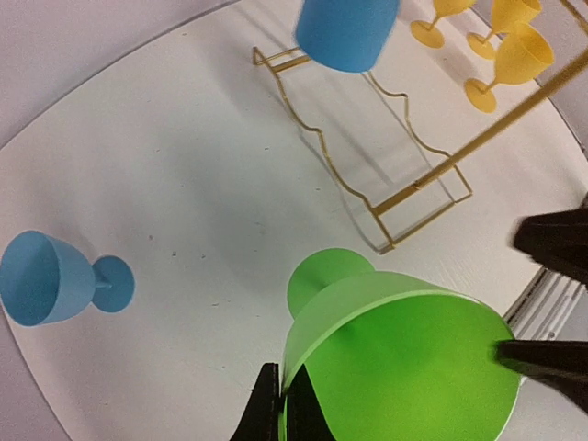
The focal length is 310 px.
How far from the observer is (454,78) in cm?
47.5

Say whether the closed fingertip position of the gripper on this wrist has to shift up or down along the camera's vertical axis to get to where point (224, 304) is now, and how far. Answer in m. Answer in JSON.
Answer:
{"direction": "down", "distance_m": 0.057}

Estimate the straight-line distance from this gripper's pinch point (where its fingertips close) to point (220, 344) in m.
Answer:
0.30

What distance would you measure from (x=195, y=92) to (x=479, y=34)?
23.78 inches

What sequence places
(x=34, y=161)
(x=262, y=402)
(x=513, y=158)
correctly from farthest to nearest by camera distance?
(x=513, y=158)
(x=34, y=161)
(x=262, y=402)

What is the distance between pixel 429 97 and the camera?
45.9 centimetres

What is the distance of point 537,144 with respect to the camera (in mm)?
463

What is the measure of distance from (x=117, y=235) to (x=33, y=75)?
1.020 ft

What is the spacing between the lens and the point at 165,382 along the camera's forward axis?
34.1 centimetres

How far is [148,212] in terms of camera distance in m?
0.39

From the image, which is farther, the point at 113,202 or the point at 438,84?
the point at 438,84

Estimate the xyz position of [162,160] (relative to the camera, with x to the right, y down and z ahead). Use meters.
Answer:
(-0.171, -0.076, 0.406)

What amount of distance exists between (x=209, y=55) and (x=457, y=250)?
0.48m

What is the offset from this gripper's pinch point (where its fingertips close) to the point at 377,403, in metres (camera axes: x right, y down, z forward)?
(0.040, 0.030, 0.023)

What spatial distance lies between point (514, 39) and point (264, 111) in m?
0.39

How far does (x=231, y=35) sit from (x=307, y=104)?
18.7 centimetres

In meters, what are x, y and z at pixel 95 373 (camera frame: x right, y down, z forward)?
(-0.259, 0.215, 0.334)

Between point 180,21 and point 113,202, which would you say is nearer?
point 113,202

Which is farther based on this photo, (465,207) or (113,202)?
(465,207)

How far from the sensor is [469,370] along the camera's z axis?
0.325 feet

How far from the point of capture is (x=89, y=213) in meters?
0.38

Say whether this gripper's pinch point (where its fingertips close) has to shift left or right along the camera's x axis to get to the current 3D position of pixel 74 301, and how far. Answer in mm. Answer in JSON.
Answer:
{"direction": "left", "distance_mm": 190}

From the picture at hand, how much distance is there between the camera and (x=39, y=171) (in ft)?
1.28

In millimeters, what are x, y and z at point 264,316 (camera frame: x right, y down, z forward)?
(-26, 124, 370)

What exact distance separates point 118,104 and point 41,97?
16.4 cm

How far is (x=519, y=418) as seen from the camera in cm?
34.1

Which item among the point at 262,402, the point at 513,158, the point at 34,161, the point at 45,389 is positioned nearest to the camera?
the point at 262,402
